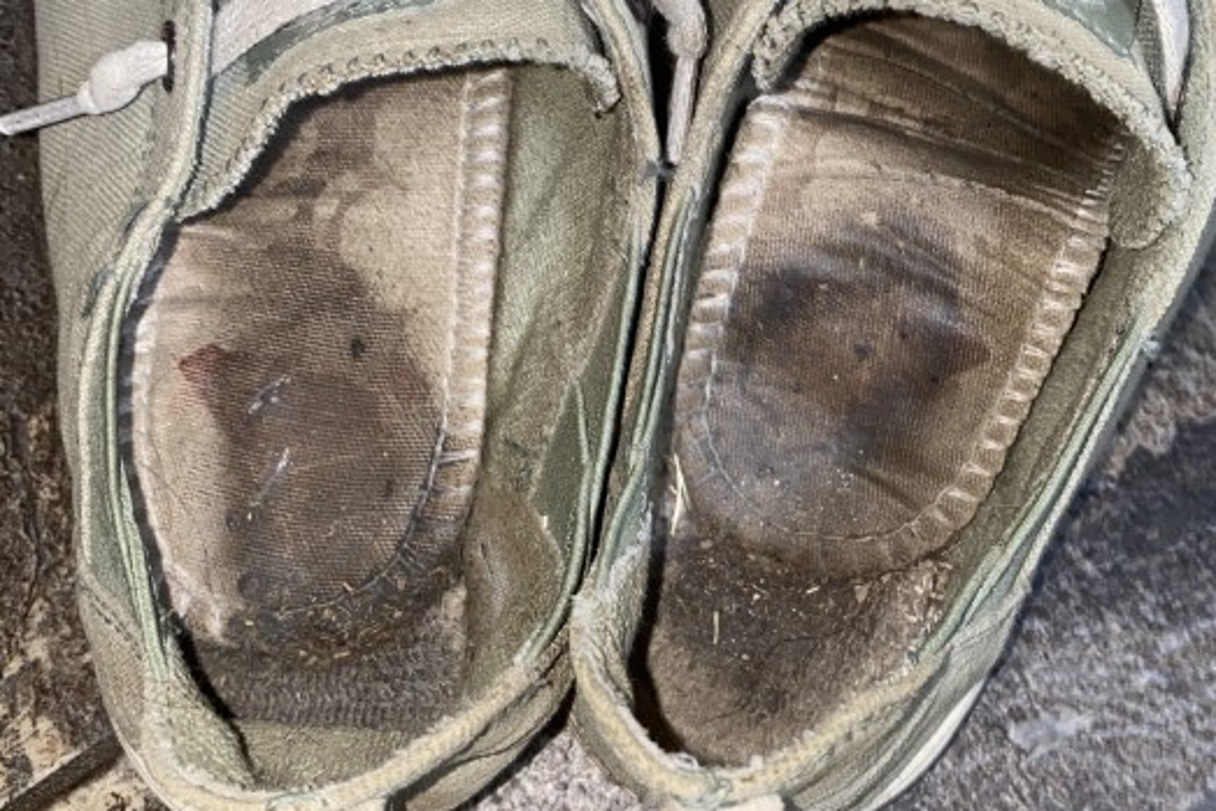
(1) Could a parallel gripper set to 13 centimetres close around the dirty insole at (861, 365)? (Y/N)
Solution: Y.
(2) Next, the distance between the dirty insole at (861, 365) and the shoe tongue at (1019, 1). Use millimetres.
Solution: 83 millimetres.
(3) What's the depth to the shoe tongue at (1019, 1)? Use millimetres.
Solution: 435 millimetres.
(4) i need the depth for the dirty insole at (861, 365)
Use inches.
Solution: 19.2 inches.
